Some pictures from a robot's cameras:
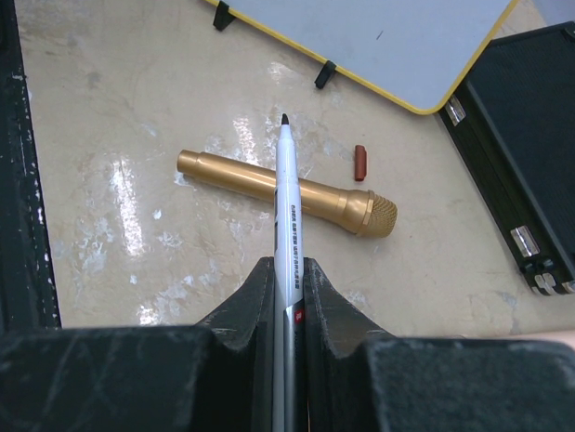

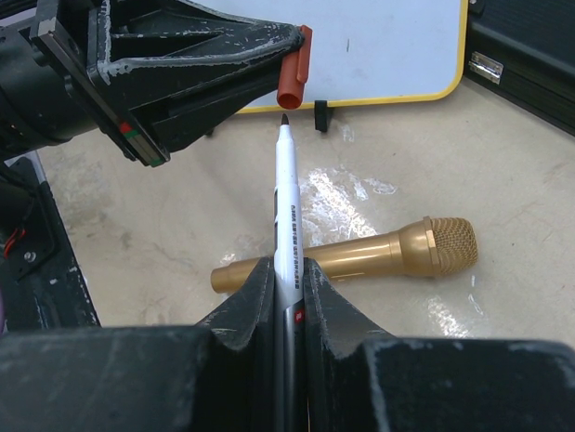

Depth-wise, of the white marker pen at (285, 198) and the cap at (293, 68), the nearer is the white marker pen.
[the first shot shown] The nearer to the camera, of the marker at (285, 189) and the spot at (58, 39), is the marker at (285, 189).
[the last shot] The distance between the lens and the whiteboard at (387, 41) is 0.337 m.
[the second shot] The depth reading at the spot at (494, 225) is 0.305 m.
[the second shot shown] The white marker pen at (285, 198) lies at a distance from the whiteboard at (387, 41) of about 0.272 m.
